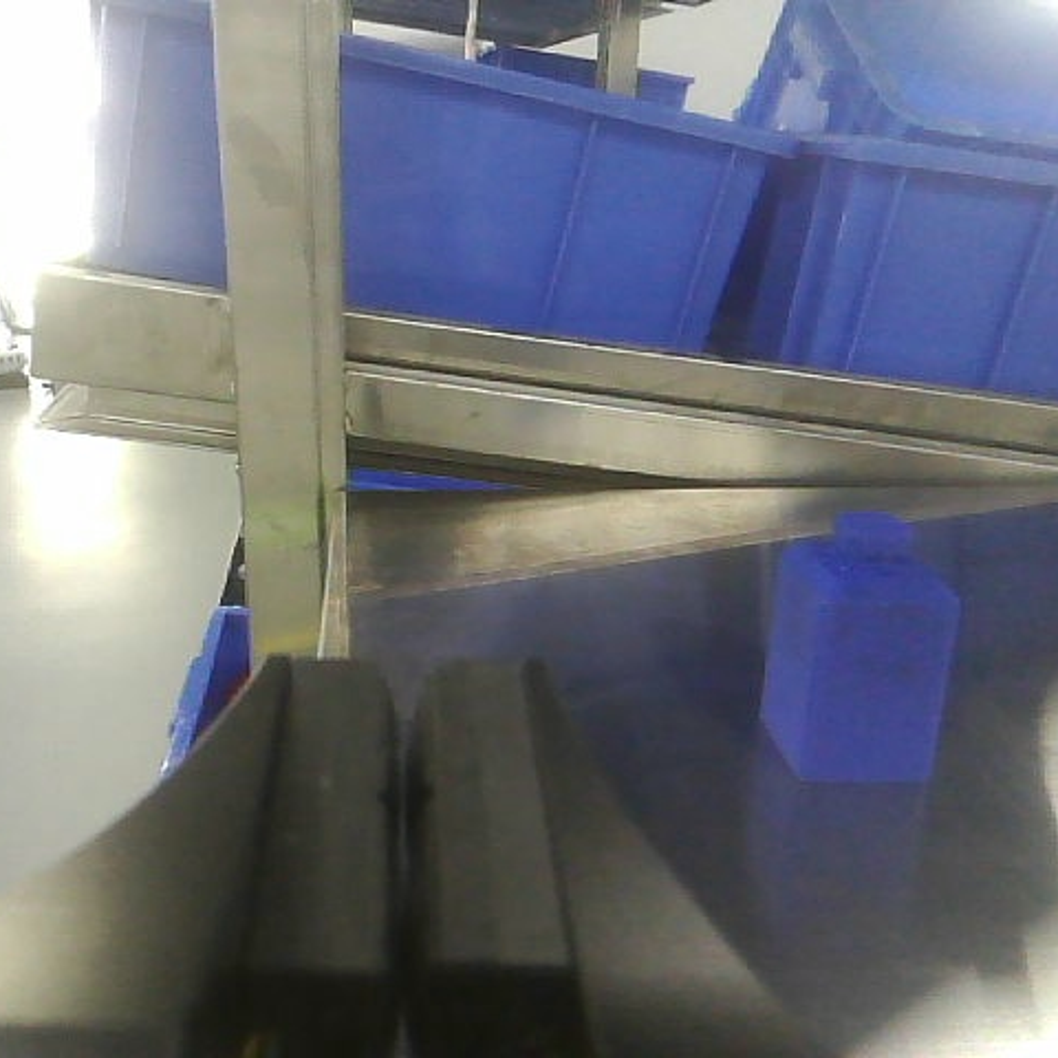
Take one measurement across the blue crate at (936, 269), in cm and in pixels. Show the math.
Physical size ≈ 14.6 cm
Edge pixels: (922, 380), (952, 150)
Apparent size = √((952 - 922)² + (380 - 150)²) = 232 px
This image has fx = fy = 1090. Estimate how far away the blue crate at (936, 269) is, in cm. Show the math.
Depth = focal length · physical size / apparent size = 1090 · 14.6 / 232 = 68.6 cm
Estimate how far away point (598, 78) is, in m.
1.22
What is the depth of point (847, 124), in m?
0.74
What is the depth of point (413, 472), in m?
0.68
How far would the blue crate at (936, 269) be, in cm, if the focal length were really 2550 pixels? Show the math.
Depth = focal length · physical size / apparent size = 2550 · 14.6 / 232 = 160.5 cm
